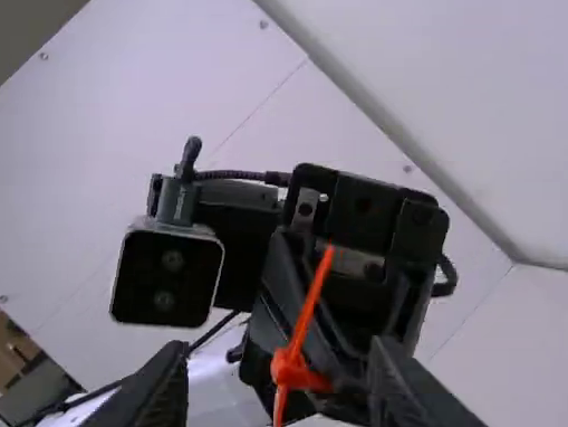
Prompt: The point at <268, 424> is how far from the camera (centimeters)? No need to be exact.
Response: It's 28 cm away.

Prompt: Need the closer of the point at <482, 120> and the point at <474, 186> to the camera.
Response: Pretty sure it's the point at <482, 120>.

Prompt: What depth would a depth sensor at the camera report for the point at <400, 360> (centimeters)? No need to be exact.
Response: Depth: 8 cm.

